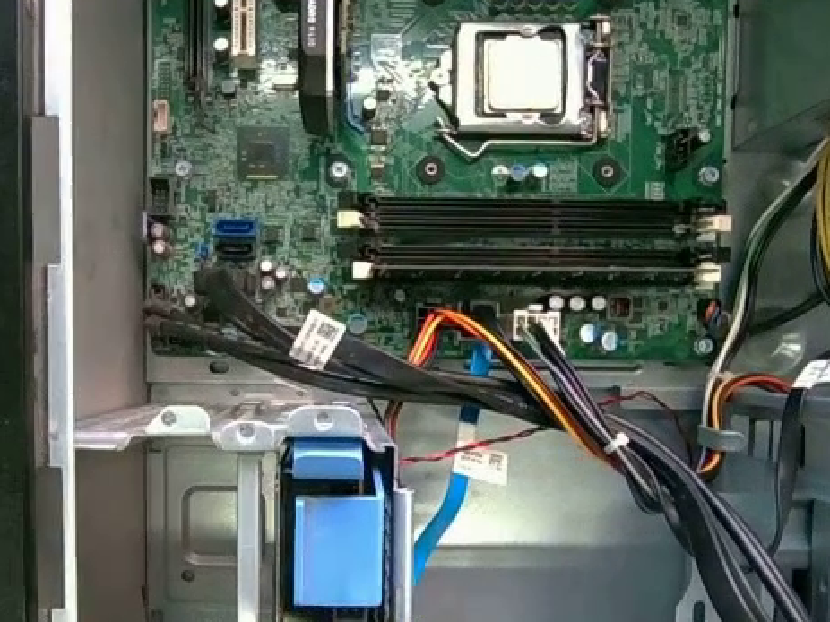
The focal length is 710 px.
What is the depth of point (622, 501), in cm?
32.6
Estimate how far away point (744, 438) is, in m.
0.273
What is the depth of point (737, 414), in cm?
28.2
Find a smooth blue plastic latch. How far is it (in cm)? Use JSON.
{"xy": [337, 529], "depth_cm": 16.7}
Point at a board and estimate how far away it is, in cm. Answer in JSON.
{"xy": [669, 36], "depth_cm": 29.6}
